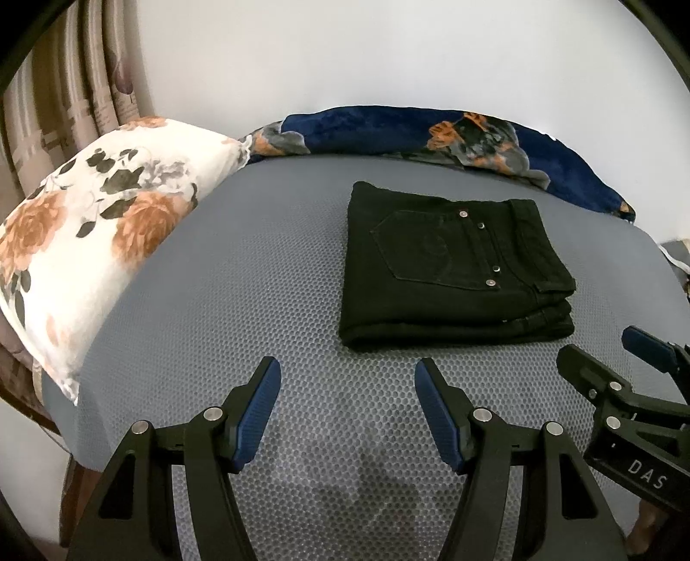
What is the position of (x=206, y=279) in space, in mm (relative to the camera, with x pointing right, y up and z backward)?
(-173, 15, -296)

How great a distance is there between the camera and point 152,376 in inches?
8.26

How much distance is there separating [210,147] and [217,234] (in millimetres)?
271

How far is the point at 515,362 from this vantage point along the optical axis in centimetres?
20.7

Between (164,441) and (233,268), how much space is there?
0.880 feet

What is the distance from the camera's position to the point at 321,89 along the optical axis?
0.486 m

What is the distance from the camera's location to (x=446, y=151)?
0.452 meters

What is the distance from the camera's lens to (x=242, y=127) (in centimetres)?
58.3

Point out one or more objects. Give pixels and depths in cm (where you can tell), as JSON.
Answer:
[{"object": "white floral pillow", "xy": [95, 241]}, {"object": "dark blue floral blanket", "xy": [453, 138], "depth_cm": 43.0}, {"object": "grey dotted mattress", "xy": [259, 302], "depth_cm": 26.9}]

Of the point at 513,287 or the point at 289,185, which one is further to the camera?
the point at 289,185

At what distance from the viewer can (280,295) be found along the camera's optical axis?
27.4 cm

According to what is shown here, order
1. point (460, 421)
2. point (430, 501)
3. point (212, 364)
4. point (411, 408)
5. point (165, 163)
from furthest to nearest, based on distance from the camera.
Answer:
point (165, 163), point (212, 364), point (411, 408), point (430, 501), point (460, 421)

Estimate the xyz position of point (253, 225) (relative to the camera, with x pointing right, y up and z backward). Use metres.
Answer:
(-0.134, 0.096, -0.361)

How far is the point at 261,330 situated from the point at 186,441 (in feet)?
0.627

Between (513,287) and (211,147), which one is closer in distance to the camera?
(513,287)

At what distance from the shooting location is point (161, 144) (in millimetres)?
403

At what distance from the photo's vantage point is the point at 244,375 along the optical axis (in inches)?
8.46

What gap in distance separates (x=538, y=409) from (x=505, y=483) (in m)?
0.194
